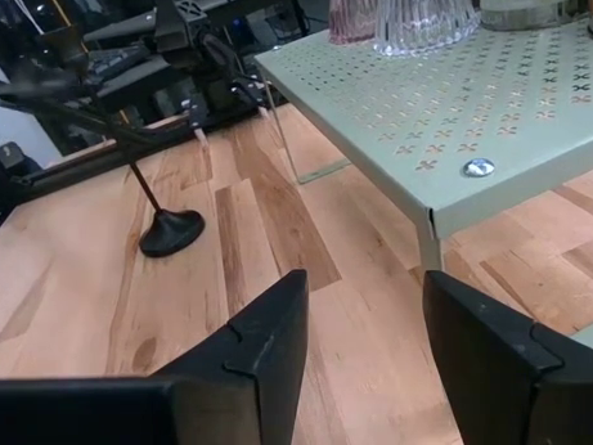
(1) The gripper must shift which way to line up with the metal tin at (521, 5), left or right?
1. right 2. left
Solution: 1. right
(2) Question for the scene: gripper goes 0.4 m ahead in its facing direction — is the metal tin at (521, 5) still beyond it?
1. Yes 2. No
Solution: 2. No
